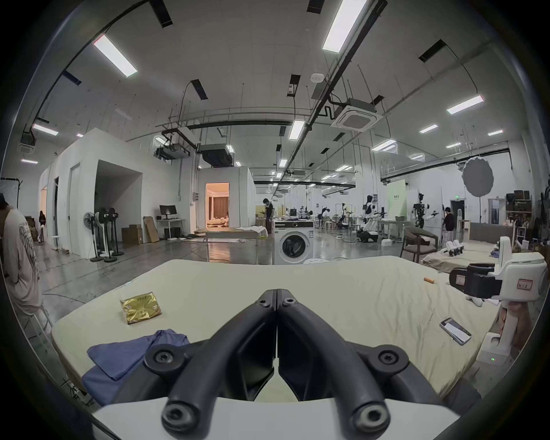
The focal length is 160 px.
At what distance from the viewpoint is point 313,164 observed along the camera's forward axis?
30.772ft

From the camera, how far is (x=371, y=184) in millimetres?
6733

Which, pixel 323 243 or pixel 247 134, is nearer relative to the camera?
pixel 323 243

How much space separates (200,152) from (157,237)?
3.55 m

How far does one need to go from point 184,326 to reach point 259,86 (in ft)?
20.75

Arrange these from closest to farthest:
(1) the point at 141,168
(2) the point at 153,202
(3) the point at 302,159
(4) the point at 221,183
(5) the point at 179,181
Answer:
(1) the point at 141,168, (2) the point at 153,202, (5) the point at 179,181, (4) the point at 221,183, (3) the point at 302,159

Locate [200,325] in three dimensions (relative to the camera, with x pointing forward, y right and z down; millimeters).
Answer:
(450, -259, 366)

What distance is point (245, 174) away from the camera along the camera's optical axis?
23.343 feet

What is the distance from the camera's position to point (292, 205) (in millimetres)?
8664

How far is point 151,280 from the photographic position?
71.5cm

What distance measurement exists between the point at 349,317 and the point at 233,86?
21.125 ft

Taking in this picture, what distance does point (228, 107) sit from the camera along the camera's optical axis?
17.643ft

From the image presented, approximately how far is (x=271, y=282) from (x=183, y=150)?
6450mm

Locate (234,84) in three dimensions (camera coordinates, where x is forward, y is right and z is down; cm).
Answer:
(413.7, -137.8, -460.0)

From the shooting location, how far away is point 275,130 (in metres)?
7.51

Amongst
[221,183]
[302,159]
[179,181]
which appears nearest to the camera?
[179,181]

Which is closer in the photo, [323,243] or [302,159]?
[323,243]

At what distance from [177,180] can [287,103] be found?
218.83 inches

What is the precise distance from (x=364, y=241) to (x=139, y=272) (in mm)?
5862

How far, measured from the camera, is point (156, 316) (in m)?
0.43

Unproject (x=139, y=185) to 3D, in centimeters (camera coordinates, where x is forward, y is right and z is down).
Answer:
(402.7, -443.7, -113.3)

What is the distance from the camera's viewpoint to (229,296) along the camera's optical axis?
0.69m

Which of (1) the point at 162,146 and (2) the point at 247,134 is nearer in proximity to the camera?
(1) the point at 162,146
